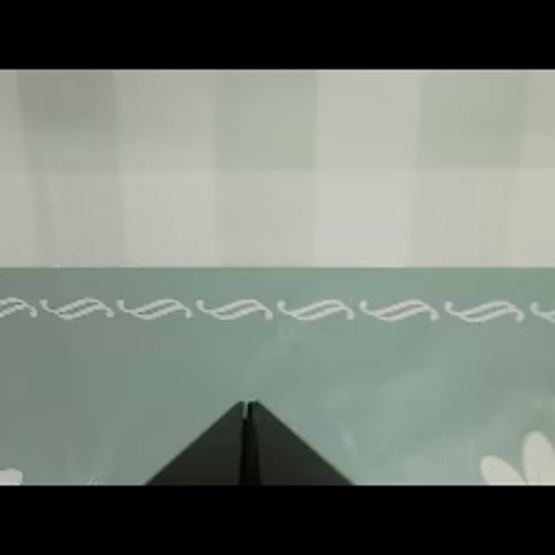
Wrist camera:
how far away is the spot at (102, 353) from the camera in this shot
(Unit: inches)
10.7 inches

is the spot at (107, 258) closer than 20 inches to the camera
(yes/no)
yes

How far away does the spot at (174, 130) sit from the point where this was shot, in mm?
239 millimetres

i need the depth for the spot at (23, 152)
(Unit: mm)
246 millimetres

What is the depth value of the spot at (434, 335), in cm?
25.8 centimetres

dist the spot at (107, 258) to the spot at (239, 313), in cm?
6.5 centimetres

